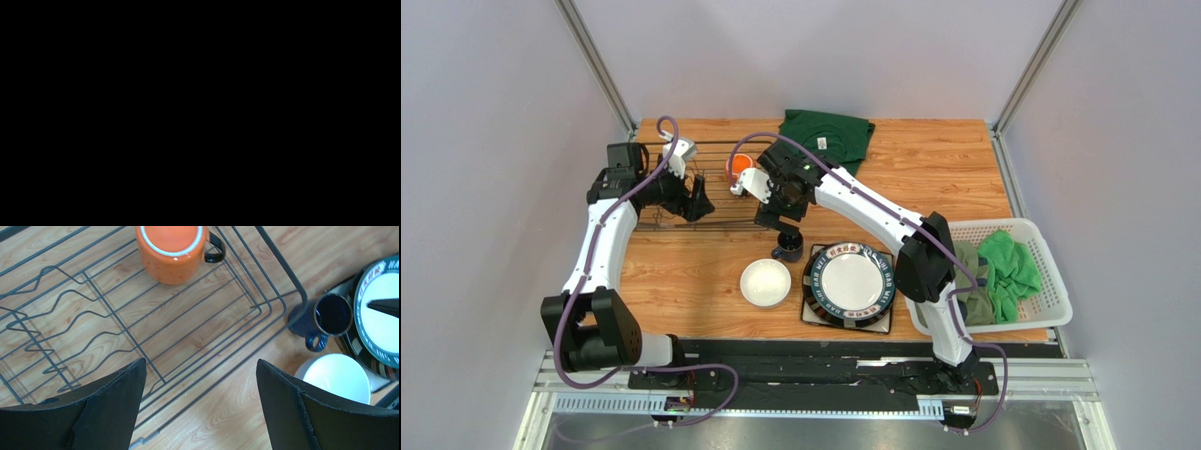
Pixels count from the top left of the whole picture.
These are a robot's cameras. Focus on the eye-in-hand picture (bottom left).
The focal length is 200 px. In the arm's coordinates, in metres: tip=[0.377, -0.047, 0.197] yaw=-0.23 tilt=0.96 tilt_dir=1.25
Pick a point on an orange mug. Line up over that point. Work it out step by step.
Orange mug: at (171, 251)
Going straight down, the gripper lands at: (187, 360)
Gap right in the picture ≈ -0.027 m
Gap up in the picture ≈ 0.124 m
Picture right, in the arm's axes = (cos(yaw), sin(yaw)) = (cos(-0.23), sin(-0.23)) = (0.974, -0.228)
Picture up, in the arm's axes = (-sin(yaw), cos(yaw)) = (0.228, 0.974)
Move = gap right × picture right + gap up × picture up = -0.027 × (0.974, -0.228) + 0.124 × (0.228, 0.974) = (0.002, 0.127) m
Goal = tip + move = (0.377, -0.047) + (0.002, 0.127) = (0.379, 0.080) m
Distance to move = √(0.002² + 0.127²) = 0.127 m
Lined up before moving (within 0.02 m)? 0.127 ≥ 0.02, so no
